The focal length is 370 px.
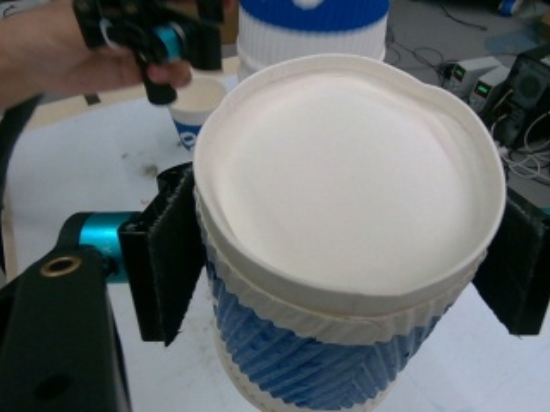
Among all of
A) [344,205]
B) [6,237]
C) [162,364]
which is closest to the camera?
[344,205]

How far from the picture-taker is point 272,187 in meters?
0.08

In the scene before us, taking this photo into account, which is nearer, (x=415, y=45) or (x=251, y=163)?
(x=251, y=163)

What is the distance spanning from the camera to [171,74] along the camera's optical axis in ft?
0.93

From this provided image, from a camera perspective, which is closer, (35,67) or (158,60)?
(158,60)

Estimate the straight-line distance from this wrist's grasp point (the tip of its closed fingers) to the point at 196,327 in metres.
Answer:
0.30

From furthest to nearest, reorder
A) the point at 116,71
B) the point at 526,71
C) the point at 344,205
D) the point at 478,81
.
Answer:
the point at 478,81, the point at 526,71, the point at 116,71, the point at 344,205

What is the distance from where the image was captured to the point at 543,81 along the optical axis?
1.28m

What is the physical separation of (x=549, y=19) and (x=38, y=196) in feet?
8.78

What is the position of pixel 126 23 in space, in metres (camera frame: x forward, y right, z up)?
(0.185, -0.072, 0.089)

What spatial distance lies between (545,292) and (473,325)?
34.2 centimetres

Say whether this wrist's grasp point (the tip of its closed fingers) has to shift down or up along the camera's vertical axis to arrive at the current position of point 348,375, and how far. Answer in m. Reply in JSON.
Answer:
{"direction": "down", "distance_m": 0.031}

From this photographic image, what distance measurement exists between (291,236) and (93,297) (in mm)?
35

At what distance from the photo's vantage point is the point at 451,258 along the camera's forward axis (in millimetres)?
70

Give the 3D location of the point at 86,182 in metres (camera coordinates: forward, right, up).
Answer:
(0.504, -0.246, 0.031)

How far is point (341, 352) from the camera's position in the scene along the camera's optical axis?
0.245ft

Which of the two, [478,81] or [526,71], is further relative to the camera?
[478,81]

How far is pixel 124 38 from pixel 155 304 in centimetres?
15.6

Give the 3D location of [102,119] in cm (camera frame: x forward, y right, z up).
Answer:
(59.1, -26.5, 13.4)

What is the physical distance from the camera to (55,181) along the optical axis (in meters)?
0.51

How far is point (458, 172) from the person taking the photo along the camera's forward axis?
0.08 m

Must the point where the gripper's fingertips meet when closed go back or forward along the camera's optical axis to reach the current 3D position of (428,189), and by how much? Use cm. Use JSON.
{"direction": "back", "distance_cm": 3.2}

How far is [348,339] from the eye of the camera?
71 millimetres

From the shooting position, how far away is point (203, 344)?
0.36m

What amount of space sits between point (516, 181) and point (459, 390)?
132.3 cm

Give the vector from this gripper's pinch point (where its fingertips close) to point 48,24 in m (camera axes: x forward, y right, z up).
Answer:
(0.140, -0.163, 0.125)

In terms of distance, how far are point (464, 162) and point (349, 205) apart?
0.03 meters
